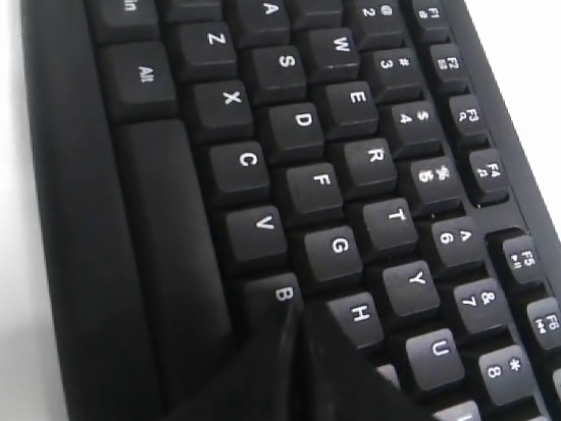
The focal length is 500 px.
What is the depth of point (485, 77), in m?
0.17
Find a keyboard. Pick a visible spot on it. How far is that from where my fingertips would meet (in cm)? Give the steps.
Where the fingertips would meet: at (298, 364), depth ≈ 12.0 cm
Keyboard: at (246, 158), depth ≈ 13.8 cm
Ahead = object depth - fingertip depth = 13.8 - 12.0 = 1.8 cm
Right of the fingertips ≈ -1.4 cm
Down from the fingertips ≈ -5.2 cm
Total distance = √(ahead² + right² + down²) = √(1.8² + (-1.4)² + (-5.2)²) = 5.7 cm
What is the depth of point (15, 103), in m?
0.14
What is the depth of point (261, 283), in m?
0.13
